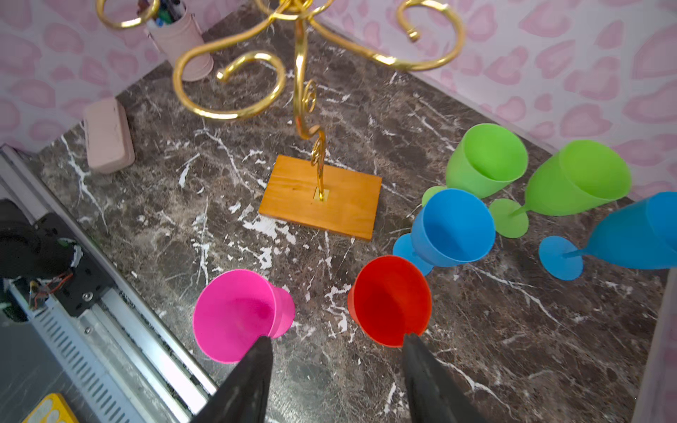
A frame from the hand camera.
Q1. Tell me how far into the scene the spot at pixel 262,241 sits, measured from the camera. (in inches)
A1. about 17.2 inches

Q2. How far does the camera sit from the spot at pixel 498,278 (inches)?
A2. about 16.3 inches

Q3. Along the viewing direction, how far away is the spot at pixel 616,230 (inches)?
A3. about 12.3 inches

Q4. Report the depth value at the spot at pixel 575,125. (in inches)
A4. about 18.7 inches

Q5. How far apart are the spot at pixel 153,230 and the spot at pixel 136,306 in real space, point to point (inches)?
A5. about 4.9 inches

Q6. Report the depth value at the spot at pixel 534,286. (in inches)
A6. about 16.1 inches

